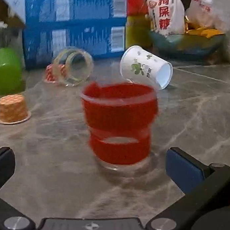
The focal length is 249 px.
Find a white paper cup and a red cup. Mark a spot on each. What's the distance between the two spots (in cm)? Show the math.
White paper cup: pixel (145, 65), depth: about 41.7 cm
Red cup: pixel (119, 123), depth: about 19.4 cm
Gap in the image plane: about 10.1 cm
Depth gap = 41.7 - 19.4 = 22.3 cm
Distance = sqrt(gap in the image plane^2 + depth gap^2) = sqrt(10.1^2 + 22.3^2) = 24.5 cm
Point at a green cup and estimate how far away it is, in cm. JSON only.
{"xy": [5, 70], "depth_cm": 42.0}
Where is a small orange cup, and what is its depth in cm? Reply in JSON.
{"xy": [12, 109], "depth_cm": 31.3}
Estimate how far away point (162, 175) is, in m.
0.209
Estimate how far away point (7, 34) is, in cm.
62.8
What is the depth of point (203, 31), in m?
0.607
